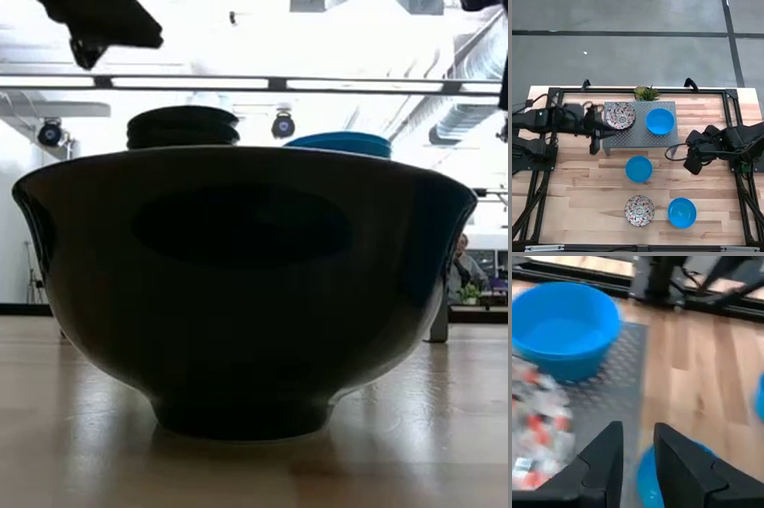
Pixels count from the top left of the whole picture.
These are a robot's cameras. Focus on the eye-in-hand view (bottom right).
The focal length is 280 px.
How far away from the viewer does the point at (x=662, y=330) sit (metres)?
0.613 metres.
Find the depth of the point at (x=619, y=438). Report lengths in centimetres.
I'd estimate 8.9 centimetres.
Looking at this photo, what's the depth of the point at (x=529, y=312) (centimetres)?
Maybe 30.1 centimetres.
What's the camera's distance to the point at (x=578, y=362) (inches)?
It's roughly 10.2 inches from the lens.
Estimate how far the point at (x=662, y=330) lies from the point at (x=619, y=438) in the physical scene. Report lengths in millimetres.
approx 543 millimetres
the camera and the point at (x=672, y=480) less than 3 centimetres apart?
no
